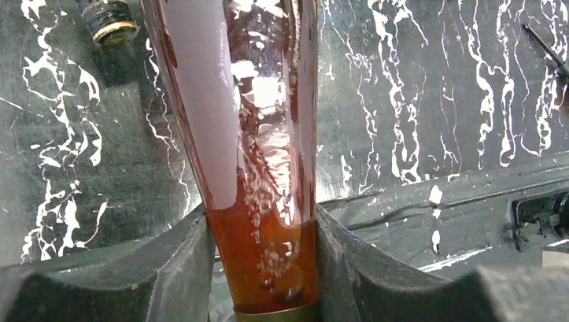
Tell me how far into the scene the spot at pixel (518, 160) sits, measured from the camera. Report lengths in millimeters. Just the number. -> 465
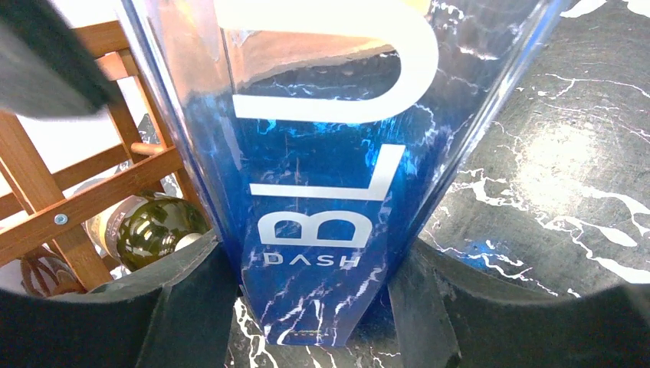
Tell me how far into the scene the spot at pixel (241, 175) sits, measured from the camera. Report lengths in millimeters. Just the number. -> 68
